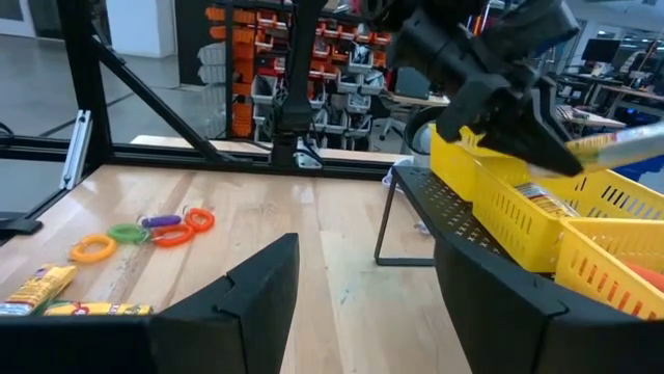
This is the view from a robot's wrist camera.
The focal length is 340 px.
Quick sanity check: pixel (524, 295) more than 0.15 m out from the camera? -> Nope
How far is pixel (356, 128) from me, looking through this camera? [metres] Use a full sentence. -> Pixel (356, 128) is at a depth of 2.460 m.
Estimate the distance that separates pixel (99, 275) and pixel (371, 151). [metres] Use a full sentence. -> The real-world distance between pixel (99, 275) and pixel (371, 151) is approximately 2.311 m.
